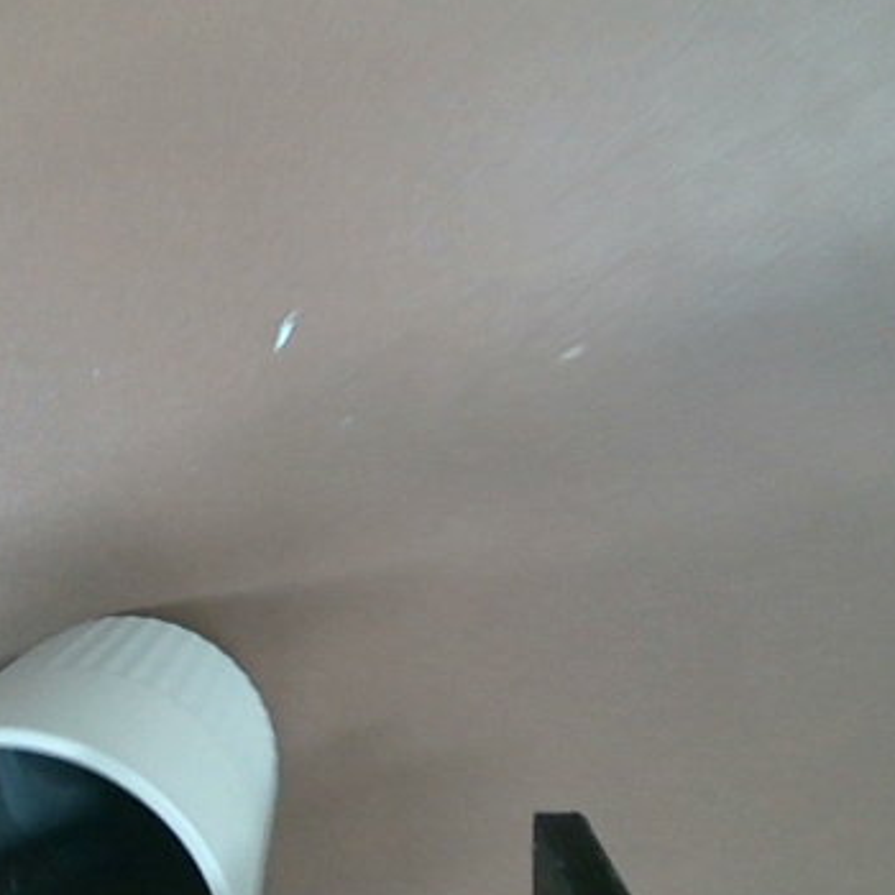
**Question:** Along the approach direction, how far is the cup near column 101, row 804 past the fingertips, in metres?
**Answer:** 0.087 m

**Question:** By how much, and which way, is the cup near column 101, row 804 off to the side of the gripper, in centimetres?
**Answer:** left: 4.2 cm

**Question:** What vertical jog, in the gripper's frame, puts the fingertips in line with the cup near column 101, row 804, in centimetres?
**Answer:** down: 3.5 cm

